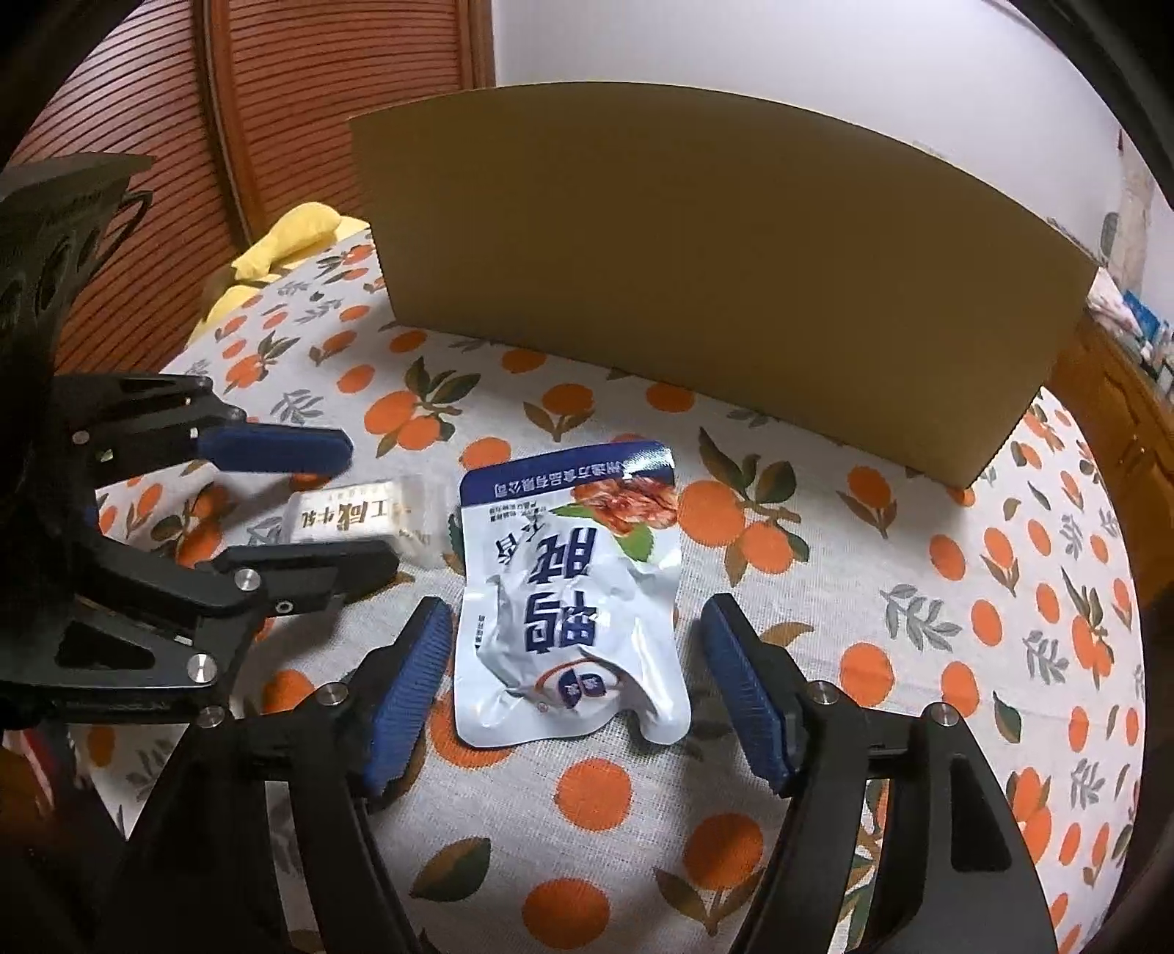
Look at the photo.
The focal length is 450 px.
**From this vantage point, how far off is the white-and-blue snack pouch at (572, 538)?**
11.8 cm.

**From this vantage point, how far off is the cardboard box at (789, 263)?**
12.4 cm.

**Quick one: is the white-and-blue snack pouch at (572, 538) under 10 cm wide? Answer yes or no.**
Yes.

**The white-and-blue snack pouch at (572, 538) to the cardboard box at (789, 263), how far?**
11.3 cm.

